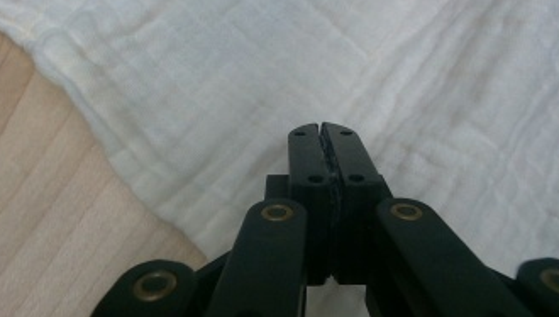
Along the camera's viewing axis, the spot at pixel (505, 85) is 0.119 meters out.
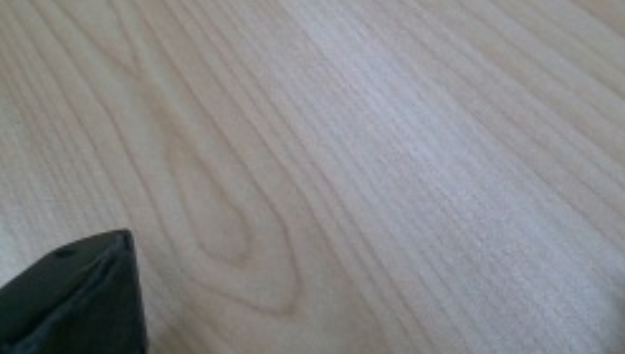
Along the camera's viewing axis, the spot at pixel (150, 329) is 0.098 meters out.
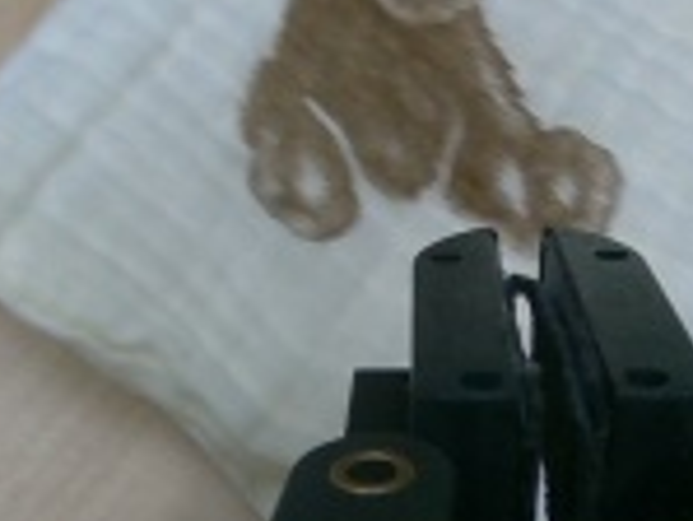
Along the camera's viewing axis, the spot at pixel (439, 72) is 0.174 meters out.
